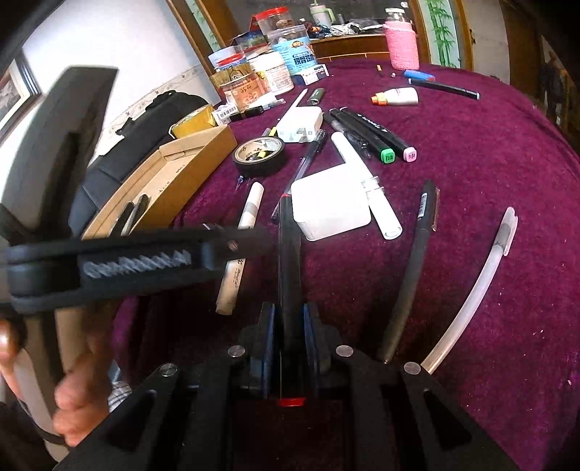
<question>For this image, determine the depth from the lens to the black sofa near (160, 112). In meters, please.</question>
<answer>Roughly 1.079 m</answer>
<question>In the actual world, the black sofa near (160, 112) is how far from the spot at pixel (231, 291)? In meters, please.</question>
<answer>Roughly 1.532 m</answer>
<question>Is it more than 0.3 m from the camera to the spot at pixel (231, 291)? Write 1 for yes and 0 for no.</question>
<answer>0</answer>
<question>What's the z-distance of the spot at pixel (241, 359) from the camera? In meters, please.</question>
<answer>Roughly 0.074 m</answer>
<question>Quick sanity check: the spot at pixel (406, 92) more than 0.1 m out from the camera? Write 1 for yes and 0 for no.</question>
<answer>1</answer>
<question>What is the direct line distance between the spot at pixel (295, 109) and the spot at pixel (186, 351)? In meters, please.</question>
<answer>Roughly 0.303 m</answer>
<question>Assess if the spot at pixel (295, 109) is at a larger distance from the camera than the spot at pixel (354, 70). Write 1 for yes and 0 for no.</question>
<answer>0</answer>
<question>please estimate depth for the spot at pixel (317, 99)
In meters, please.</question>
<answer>Roughly 0.314 m</answer>
